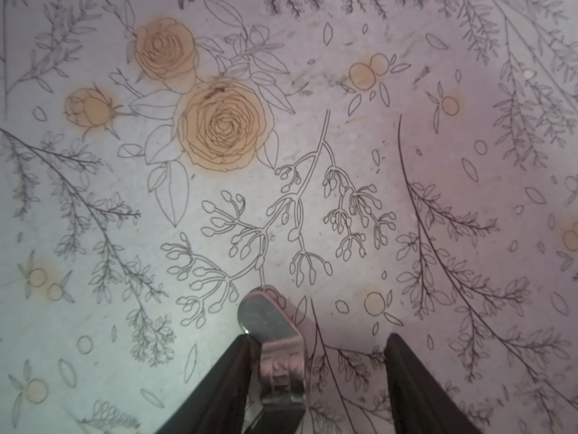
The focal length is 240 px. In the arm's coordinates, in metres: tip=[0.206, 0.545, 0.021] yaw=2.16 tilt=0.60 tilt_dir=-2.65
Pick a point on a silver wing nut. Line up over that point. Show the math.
Silver wing nut: pixel (271, 337)
Going straight down, the gripper lands at: (315, 344)
Offset right in the image ≈ -0.017 m
Offset up in the image ≈ 0.005 m
Image right, in the arm's axes = (cos(yaw), sin(yaw)) = (cos(2.16), sin(2.16)) = (-0.556, 0.831)
Image up, in the arm's axes = (-sin(yaw), cos(yaw)) = (-0.831, -0.556)
Move = offset right × image right + offset up × image up = -0.017 × (-0.556, 0.831) + 0.005 × (-0.831, -0.556) = (0.005, -0.017) m
Target = tip + move = (0.206, 0.545) + (0.005, -0.017) = (0.211, 0.528) m
Length of the move = √(0.005² + (-0.017)²) = 0.018 m
Already lined up (within 0.02 m)? 0.018 < 0.02, so yes
